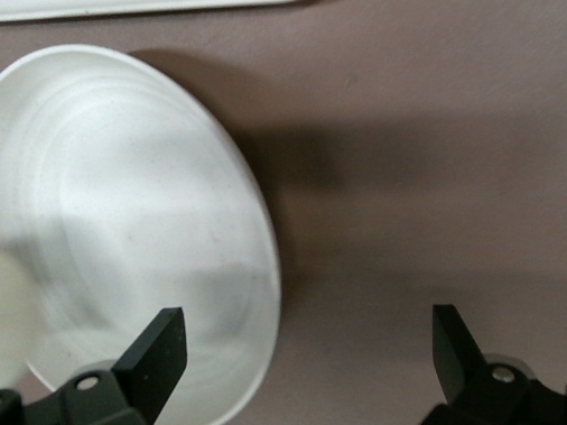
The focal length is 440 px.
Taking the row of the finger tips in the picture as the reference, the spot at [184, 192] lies above it.
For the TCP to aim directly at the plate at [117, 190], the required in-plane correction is 4.1 inches to the left and 1.4 inches up.
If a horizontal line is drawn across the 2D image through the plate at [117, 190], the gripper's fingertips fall below it.
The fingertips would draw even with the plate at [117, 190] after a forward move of 2.6 inches.
